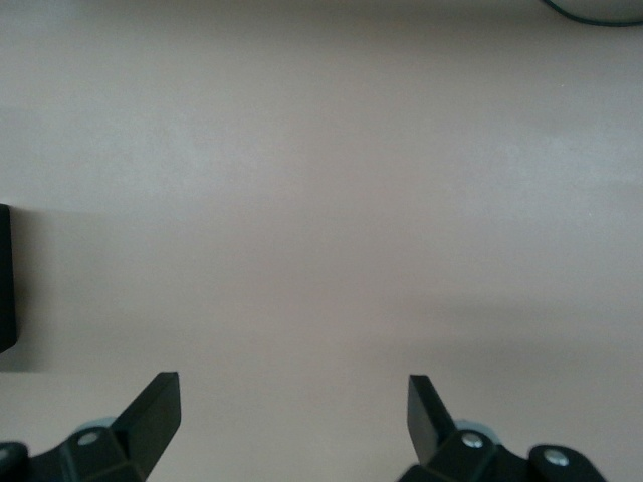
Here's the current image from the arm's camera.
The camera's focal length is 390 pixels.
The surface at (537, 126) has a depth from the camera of 572 mm.
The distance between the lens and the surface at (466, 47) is 565 mm.
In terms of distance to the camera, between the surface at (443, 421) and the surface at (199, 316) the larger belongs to the surface at (199, 316).
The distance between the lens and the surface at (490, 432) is 606 mm.
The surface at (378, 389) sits 604 mm from the camera.
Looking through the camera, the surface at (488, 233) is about 585 mm away.
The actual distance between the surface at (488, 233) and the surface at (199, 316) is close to 460 mm.
